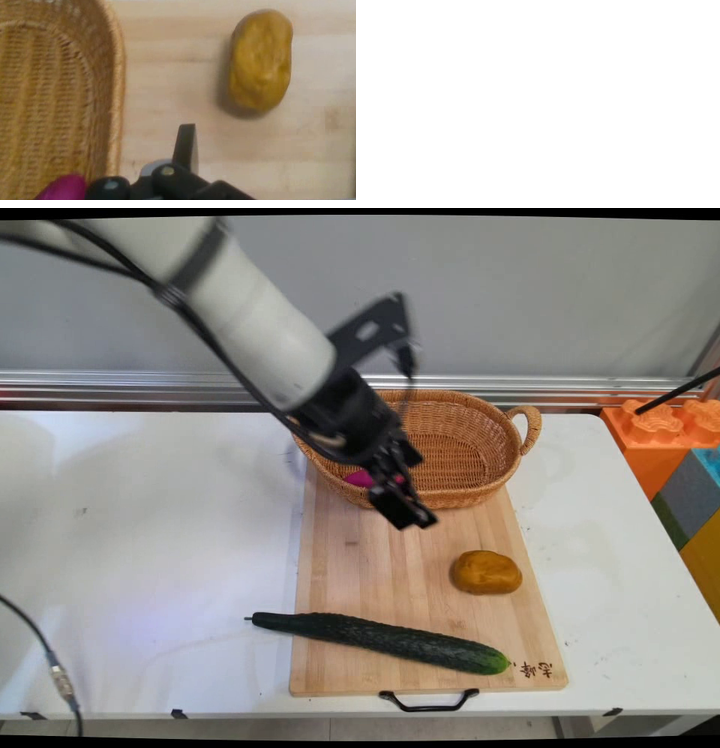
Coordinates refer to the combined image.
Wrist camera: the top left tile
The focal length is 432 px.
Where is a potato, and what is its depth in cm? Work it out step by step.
Location: (260, 61)
Opposite edges: (257, 112), (262, 10)
Size in the image = √((262 - 257)² + (112 - 10)²) = 102 px
True size ≈ 9.6 cm
Distance from the camera = focal length × true size / size in the image = 432 × 9.6 / 102 = 40.7 cm
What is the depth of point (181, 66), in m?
0.43
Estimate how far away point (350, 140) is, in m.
0.41
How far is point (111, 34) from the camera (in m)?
0.35
